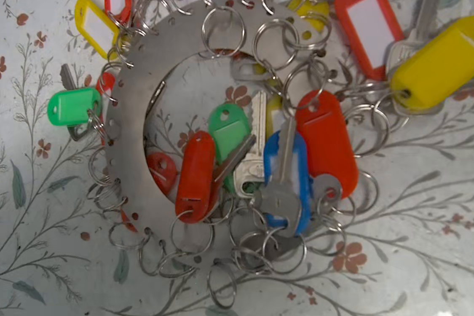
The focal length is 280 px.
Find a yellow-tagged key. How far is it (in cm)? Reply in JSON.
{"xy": [469, 45], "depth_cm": 12.1}
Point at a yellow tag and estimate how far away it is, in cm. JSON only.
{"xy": [96, 27], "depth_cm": 18.8}
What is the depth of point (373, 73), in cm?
13.5
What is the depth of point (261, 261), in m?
0.150
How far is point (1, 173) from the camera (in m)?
0.220
